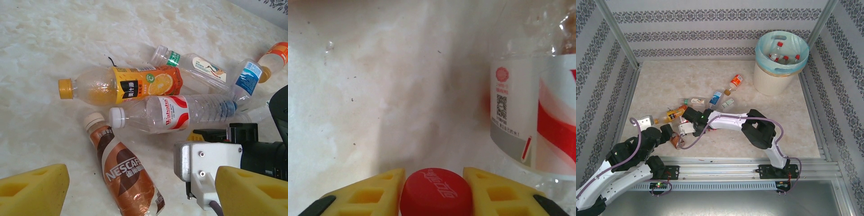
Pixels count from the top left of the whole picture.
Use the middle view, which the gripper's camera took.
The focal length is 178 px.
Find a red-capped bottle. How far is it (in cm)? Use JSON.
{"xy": [436, 194], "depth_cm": 7.1}
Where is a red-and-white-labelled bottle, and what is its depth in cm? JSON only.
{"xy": [540, 117], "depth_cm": 6.8}
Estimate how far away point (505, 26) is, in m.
0.111
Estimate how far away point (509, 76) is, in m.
0.076
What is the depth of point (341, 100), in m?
0.089
